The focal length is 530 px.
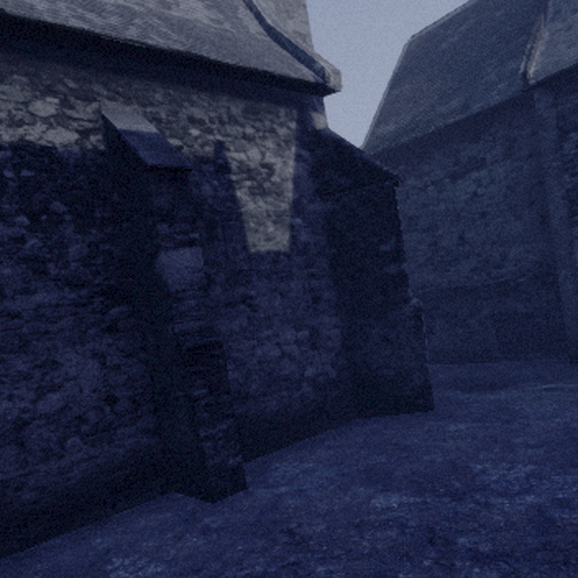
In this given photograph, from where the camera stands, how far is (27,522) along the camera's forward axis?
6.78 meters

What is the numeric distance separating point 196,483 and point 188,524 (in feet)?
3.12

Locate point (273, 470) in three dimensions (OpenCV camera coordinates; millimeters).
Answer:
(-245, 2987, 8315)

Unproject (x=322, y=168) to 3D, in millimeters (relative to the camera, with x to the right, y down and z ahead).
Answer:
(716, -2411, 11104)

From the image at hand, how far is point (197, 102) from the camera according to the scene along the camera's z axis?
9586 millimetres

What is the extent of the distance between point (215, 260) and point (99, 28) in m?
3.73

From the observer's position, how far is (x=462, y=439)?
8.21 metres

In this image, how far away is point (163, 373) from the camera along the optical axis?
7.89 metres

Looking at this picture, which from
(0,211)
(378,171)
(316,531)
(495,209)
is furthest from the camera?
(495,209)

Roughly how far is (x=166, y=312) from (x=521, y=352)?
11.6m

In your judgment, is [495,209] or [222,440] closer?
[222,440]

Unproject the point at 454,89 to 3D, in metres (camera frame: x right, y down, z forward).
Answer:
(4.96, -5.84, 16.22)

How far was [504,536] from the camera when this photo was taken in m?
4.80

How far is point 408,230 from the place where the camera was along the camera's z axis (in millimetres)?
17275

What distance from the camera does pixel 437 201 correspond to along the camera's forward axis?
16362mm

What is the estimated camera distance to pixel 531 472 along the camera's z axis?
6.31 meters

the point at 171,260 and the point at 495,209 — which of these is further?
the point at 495,209

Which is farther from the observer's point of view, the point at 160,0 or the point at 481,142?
the point at 481,142

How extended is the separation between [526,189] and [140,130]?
34.6 feet

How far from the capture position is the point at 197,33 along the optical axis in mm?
9984

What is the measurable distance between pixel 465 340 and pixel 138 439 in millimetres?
11274

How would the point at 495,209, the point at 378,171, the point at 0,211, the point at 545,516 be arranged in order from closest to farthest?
1. the point at 545,516
2. the point at 0,211
3. the point at 378,171
4. the point at 495,209

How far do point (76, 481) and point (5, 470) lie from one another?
0.92 metres
